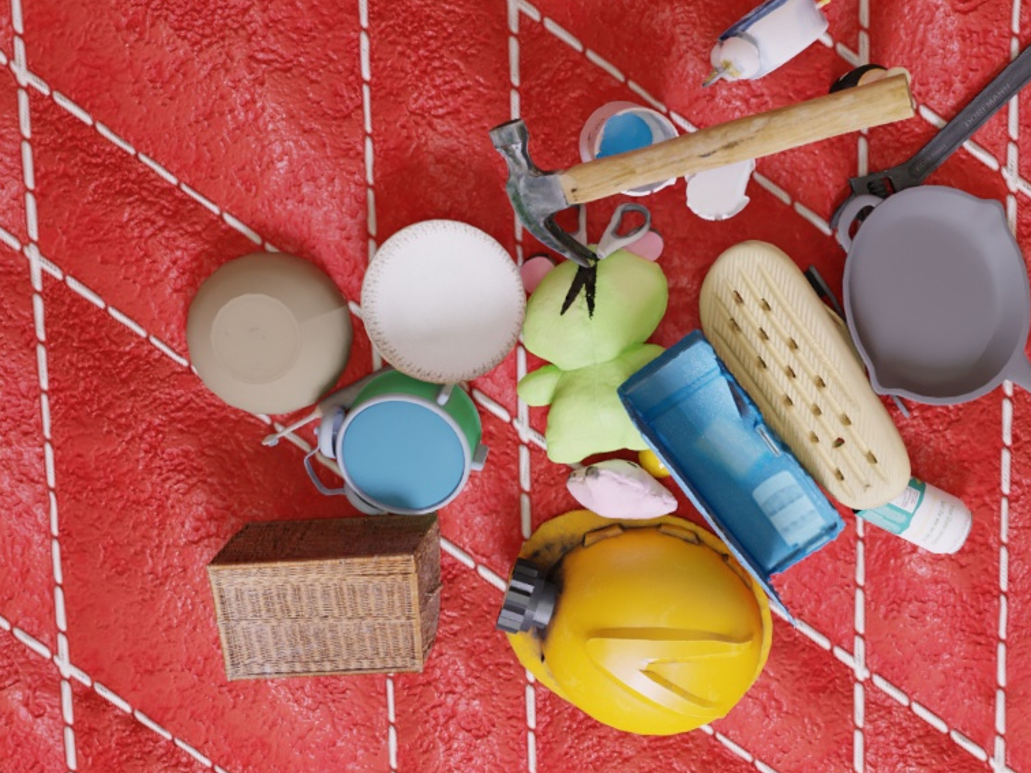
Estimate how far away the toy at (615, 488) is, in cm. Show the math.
Edge pixels: (567, 488), (668, 489)
Physical size across the view: about 9.1 cm
Apparent size = sqrt((668 - 567)^2 + (489 - 488)^2) = 101 px
Focal length: about 1250 px
Distance = focal length * physical size / apparent size = 1250 * 9.1 / 101 = 112.6 cm
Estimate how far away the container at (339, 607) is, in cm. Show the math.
Edge pixels: (213, 597), (440, 597)
Physical size across the view: about 20.5 cm
Apparent size = 440 - 213 = 227 px
Distance = focal length * physical size / apparent size = 1250 * 20.5 / 227 = 112.9 cm
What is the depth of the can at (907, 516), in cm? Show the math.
Edge pixels: (860, 510), (952, 553)
Physical size across the view: about 9.2 cm
Apparent size = sqrt((952 - 860)^2 + (553 - 510)^2) = 102 px
Distance = focal length * physical size / apparent size = 1250 * 9.2 / 102 = 112.7 cm
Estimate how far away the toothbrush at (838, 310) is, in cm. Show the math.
Edge pixels: (807, 267), (910, 416)
Physical size across the view: about 16.5 cm
Apparent size = sqrt((910 - 807)^2 + (416 - 267)^2) = 181 px
Distance = focal length * physical size / apparent size = 1250 * 16.5 / 181 = 114.0 cm
